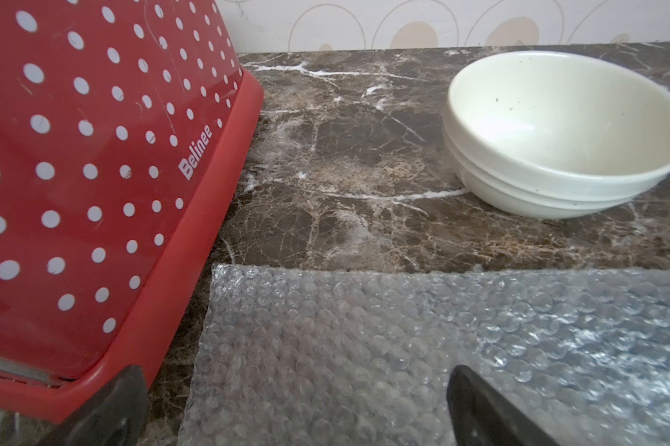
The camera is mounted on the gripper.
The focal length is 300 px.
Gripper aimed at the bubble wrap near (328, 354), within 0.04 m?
Nope

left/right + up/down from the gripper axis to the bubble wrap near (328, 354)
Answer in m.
Right by 0.018 m, down by 0.051 m

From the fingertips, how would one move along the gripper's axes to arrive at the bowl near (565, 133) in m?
Right by 0.185 m, up by 0.039 m, forward by 0.144 m

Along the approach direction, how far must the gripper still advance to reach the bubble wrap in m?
0.051 m

